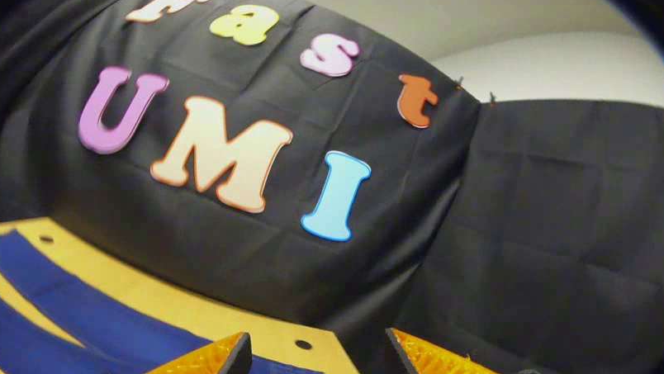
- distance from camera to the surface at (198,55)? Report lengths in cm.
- about 64.3 cm
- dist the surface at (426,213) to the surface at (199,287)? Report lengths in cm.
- about 88.0 cm
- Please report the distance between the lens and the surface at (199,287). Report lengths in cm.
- about 69.6 cm
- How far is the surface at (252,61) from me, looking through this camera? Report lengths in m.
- about 0.714 m
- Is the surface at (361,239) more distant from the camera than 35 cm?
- yes
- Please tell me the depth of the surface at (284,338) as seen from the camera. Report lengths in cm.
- about 64.3 cm
